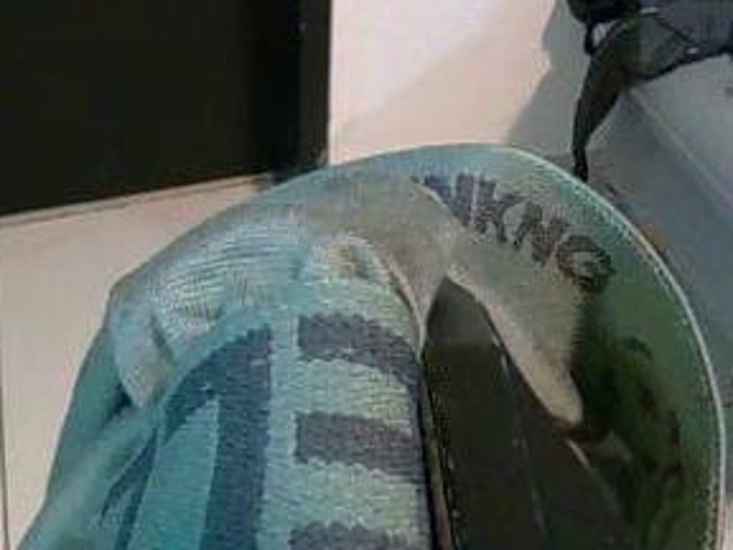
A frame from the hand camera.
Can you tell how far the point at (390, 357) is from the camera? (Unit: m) 0.082 metres
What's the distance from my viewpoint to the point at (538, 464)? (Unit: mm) 81 millimetres
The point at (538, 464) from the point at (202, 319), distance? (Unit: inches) 1.4 inches
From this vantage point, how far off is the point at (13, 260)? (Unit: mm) 1203 millimetres
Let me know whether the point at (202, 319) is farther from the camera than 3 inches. yes
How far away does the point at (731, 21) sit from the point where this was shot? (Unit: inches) 37.3 inches
